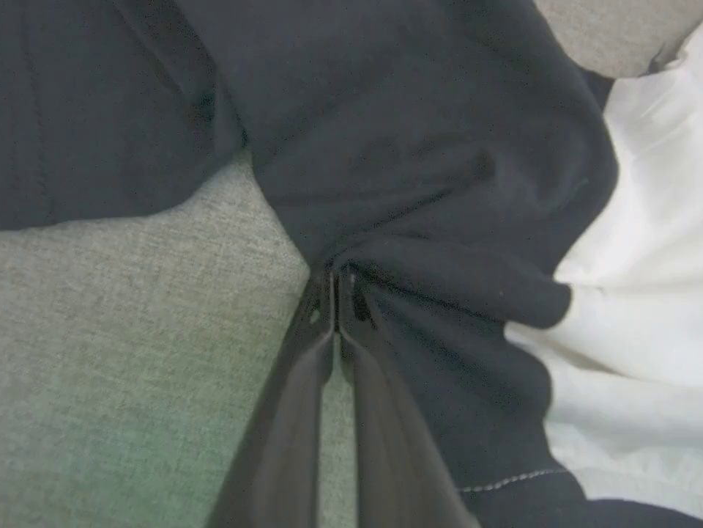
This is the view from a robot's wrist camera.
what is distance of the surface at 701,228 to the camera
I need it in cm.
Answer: 14.2cm.
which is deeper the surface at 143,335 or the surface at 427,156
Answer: The surface at 427,156.
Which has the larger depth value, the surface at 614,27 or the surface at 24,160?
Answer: The surface at 614,27.
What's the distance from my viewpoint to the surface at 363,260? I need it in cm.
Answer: 11.7cm.
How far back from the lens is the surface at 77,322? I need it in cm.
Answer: 9.9cm.
